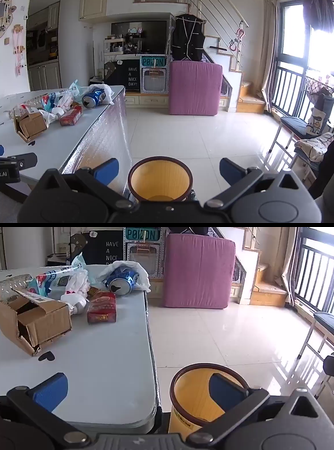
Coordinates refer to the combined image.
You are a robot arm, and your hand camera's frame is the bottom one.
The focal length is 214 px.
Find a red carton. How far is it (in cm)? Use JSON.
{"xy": [101, 307], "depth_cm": 39.4}
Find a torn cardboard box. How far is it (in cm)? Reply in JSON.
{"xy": [32, 321], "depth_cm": 27.0}
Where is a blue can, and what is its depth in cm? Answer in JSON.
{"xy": [121, 283], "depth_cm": 48.1}
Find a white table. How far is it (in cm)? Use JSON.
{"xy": [95, 374], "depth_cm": 26.7}
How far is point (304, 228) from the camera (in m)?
2.018
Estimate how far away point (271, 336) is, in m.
1.764
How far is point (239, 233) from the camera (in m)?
1.991
